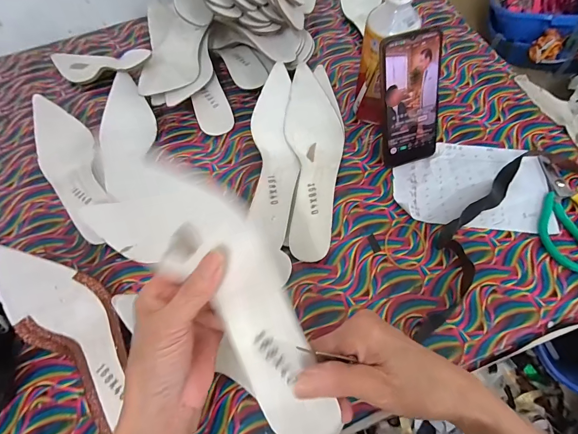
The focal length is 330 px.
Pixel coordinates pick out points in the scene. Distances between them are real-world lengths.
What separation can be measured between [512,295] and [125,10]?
0.822 metres

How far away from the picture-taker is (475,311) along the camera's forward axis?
36.9 cm

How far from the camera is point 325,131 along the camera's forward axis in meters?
0.446

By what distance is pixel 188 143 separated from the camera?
504mm

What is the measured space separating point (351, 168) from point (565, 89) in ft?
4.431

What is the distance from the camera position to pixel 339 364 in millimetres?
216

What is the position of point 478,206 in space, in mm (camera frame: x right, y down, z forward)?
(250, -14, 420)

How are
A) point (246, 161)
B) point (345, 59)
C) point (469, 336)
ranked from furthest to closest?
point (345, 59)
point (246, 161)
point (469, 336)

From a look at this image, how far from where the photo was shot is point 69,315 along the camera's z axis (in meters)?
0.377

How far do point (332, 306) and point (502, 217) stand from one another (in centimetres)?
25.6

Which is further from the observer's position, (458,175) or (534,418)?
(534,418)

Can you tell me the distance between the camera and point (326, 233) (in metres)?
0.398

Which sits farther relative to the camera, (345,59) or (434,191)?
(345,59)

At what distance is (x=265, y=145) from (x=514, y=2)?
5.197 ft

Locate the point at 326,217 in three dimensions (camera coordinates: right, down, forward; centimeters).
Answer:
(4.7, 0.1, 40.2)

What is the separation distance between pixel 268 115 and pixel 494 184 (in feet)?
1.062

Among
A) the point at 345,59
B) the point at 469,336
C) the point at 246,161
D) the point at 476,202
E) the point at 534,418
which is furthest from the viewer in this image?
the point at 534,418

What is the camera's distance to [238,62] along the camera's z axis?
1.745 feet

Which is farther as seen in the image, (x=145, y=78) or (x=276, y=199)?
(x=145, y=78)

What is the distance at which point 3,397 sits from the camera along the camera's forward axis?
1.176 feet

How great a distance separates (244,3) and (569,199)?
49.9 cm

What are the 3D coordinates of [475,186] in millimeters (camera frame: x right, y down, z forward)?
(257, -43, 439)

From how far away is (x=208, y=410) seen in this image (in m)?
0.344
